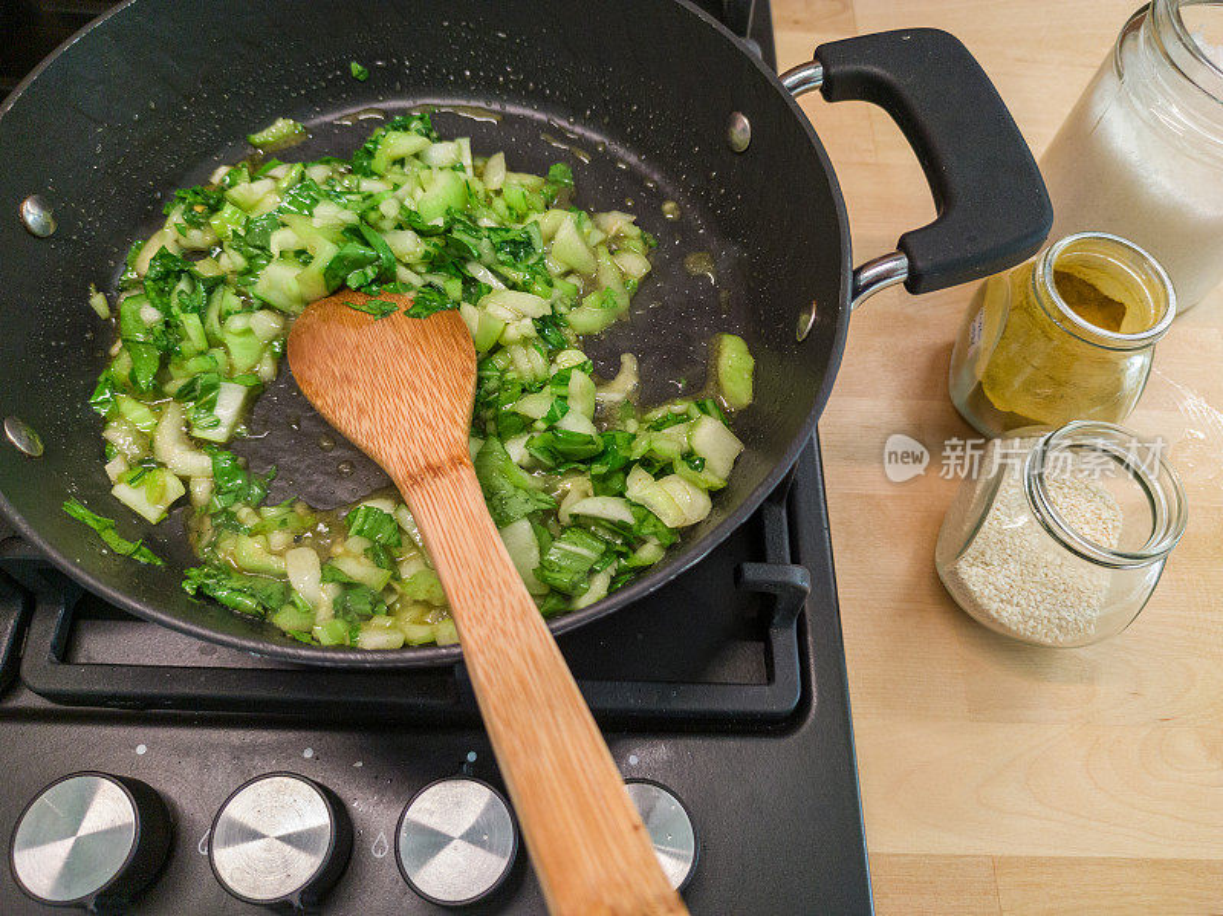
Report the point-to-point distance between the glass jar seen at (1063, 534) and the jar rim seen at (1138, 470). Give it in cm. Tell me briefly.
About 4.8cm, straight-line.
Could you estimate how far the glass jar seen at (1063, 534) is from the camera? Give it in cm. Tell me briefly.
Roughly 34.1cm.
depth of the black pan handle seen at (947, 155)
Give it in cm. Answer in a sentence.
I'd say 34.8cm.
how far the point at (405, 453) from the black pan handle seen at (947, 155)
Give it in cm. Tell me briefly.
Roughly 19.8cm in a straight line.
Tell me how far into the scene the jar rim seen at (1138, 470) sits, measured from the camera. Give it in cm. Answer in a sentence.
I'd say 36.6cm.
Depth reading at the point at (1080, 505)? Give it in cm. Tell me briefly.
Approximately 36.9cm.
Can you tell how far the point at (1046, 664) is from the camera? Give it in cm. Answer in a sentence.
That's 38.1cm.
Camera distance of the point at (19, 121)? Give it in cm. Answer in a sentence.
It's about 39.8cm away.
